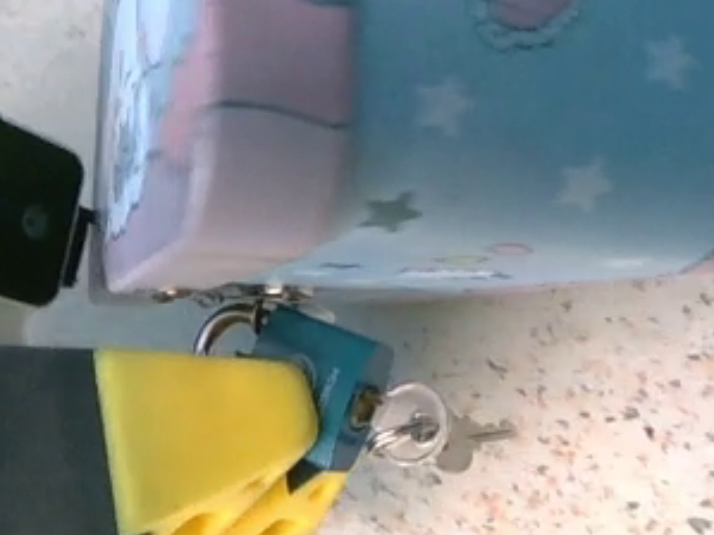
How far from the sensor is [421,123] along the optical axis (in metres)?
0.103

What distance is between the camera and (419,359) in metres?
0.254

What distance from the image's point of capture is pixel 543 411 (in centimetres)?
22.6

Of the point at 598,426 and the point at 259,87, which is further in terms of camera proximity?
the point at 598,426

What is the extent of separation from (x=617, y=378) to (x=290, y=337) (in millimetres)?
81

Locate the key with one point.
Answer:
[426, 426]

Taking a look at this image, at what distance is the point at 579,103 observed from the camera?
10.9 centimetres

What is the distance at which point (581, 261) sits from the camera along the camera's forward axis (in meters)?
0.123

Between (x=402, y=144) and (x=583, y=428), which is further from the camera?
(x=583, y=428)

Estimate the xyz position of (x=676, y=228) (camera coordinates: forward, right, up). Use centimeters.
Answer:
(11.8, 3.9, 0.5)

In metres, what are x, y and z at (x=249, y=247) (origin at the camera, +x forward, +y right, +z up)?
(0.104, -0.012, 0.002)

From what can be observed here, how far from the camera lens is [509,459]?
231 mm

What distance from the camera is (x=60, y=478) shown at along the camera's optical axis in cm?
15.6

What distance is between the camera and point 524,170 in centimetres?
10.8

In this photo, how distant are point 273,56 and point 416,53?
16 mm

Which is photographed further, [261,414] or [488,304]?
[488,304]

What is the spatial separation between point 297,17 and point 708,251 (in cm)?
6.1

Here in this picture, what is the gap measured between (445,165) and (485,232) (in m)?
0.011

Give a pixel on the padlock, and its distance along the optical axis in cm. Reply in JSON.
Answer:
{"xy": [318, 359], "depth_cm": 16.9}
